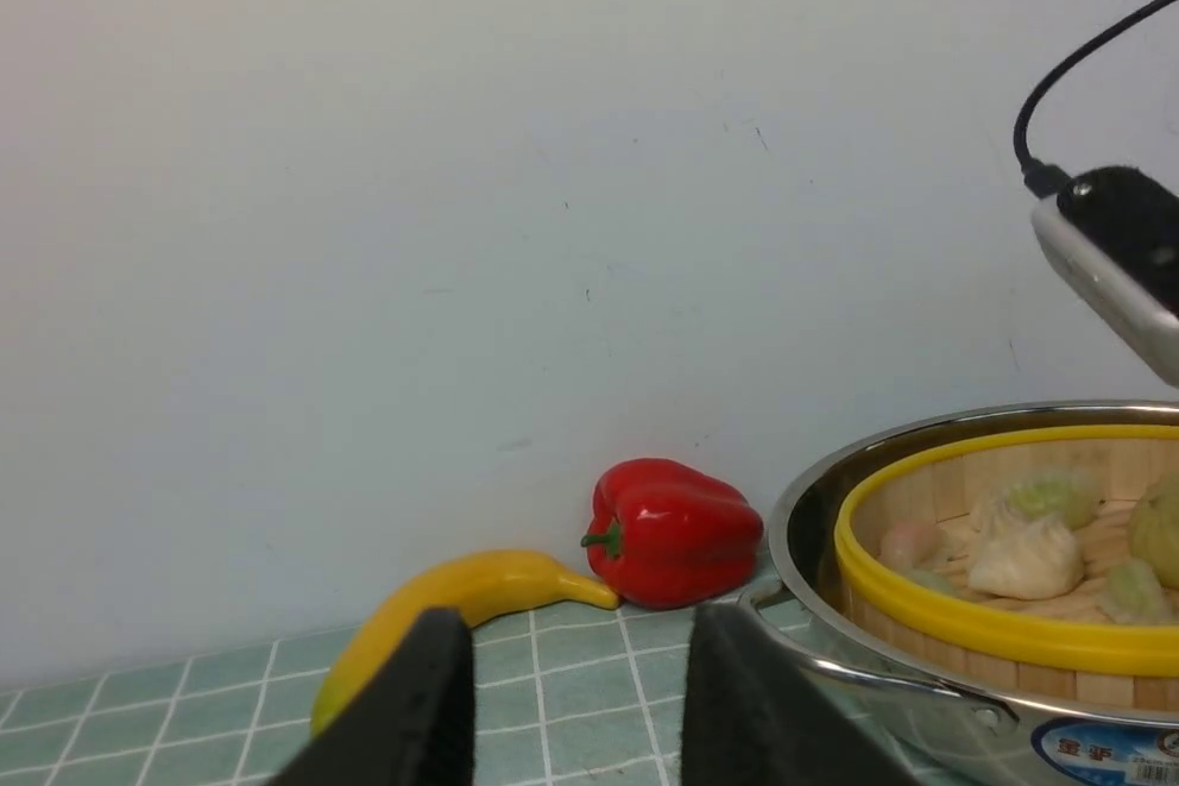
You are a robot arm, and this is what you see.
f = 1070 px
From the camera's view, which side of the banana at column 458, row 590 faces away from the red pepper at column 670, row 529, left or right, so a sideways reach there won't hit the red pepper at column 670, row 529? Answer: left
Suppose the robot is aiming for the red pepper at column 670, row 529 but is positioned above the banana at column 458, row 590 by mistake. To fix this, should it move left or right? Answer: right
